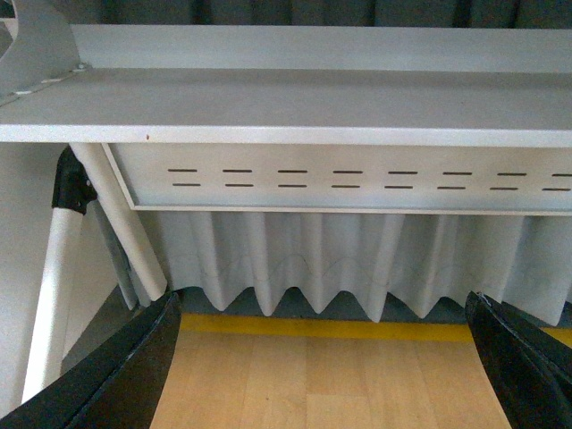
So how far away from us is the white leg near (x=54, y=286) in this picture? 18.3 inches
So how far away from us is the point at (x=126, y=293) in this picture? 29.8 inches
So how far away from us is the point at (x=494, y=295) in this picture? 26.8 inches
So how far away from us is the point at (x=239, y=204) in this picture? 23.0 inches
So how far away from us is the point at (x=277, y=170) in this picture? 21.4 inches
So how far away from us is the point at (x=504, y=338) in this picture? 3.2 inches
